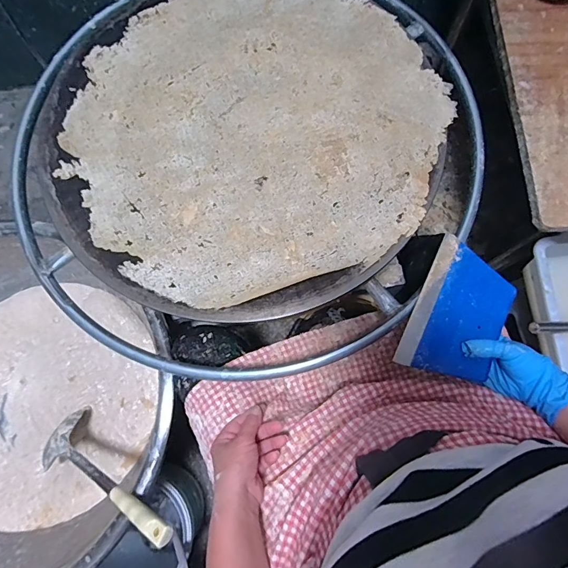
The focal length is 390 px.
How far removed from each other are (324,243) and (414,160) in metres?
0.17

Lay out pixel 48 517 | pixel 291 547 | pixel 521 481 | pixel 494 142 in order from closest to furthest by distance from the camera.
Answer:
pixel 521 481 → pixel 291 547 → pixel 48 517 → pixel 494 142

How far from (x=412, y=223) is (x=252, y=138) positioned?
25.7 cm

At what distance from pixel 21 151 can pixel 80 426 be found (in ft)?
1.67

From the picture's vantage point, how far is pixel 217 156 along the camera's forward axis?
1.817 ft

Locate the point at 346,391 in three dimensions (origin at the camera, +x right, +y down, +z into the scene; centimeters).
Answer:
(8.7, 14.5, 53.4)

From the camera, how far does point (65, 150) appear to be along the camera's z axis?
21.61 inches

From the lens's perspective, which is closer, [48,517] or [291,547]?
[291,547]

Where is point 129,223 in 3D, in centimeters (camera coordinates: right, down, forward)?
(-20.4, -8.3, 54.1)

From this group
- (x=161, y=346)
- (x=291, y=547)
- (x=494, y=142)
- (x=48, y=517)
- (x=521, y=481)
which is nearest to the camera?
(x=521, y=481)

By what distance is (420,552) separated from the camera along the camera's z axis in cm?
25.8

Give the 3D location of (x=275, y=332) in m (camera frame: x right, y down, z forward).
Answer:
(-0.018, 0.126, 1.057)

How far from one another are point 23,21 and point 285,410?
3.902ft

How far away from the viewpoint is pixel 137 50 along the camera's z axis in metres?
0.60

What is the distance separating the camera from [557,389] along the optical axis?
17.87 inches

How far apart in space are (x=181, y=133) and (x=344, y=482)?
0.49 m

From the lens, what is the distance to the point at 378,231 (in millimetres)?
512

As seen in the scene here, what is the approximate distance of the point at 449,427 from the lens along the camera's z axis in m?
0.41

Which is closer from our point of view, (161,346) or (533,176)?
(533,176)

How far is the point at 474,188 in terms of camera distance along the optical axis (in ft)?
1.82

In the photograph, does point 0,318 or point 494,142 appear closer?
point 0,318

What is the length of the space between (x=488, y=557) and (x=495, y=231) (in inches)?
39.60

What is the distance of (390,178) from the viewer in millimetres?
523
